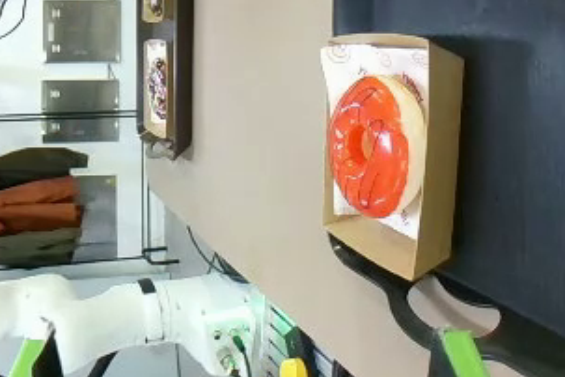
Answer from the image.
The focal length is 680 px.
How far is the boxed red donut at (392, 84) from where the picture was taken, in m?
0.416 meters.
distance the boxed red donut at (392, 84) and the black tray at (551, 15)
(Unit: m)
0.120 meters.
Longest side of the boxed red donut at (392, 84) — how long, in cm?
15.2 centimeters.
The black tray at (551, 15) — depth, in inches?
12.6 inches.
